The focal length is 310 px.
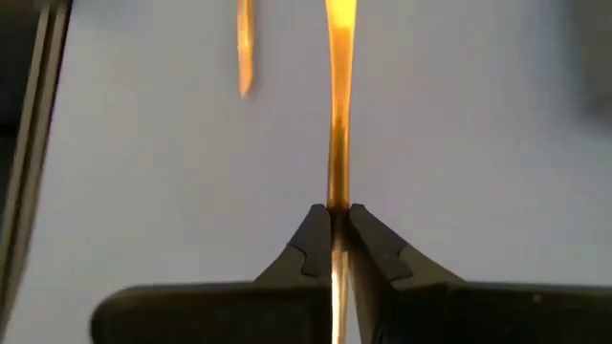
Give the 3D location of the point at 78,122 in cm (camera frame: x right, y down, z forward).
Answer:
(-16.4, -3.5, 22.5)

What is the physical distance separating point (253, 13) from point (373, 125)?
0.119m

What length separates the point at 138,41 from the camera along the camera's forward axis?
0.230 m

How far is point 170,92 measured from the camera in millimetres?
223

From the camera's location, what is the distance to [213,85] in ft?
0.726

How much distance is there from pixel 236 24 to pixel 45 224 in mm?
195

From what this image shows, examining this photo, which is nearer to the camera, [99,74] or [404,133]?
[404,133]

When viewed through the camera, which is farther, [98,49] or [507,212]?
[98,49]

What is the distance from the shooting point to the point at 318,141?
0.211 meters

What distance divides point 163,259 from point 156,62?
140mm

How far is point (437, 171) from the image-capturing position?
203mm

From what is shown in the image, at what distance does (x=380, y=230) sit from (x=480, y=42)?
19.3 cm

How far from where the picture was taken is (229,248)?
20.5 cm

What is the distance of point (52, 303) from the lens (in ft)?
0.680

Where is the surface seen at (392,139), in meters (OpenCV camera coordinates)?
(0.058, -0.022, 0.208)

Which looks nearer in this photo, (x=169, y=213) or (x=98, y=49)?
(x=169, y=213)

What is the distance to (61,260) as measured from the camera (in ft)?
0.694

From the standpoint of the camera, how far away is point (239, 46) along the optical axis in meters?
0.221

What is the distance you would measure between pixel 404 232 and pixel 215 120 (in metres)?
0.147

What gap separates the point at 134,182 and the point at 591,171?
0.990 ft

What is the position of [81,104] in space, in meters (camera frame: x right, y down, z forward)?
(-0.163, -0.049, 0.227)
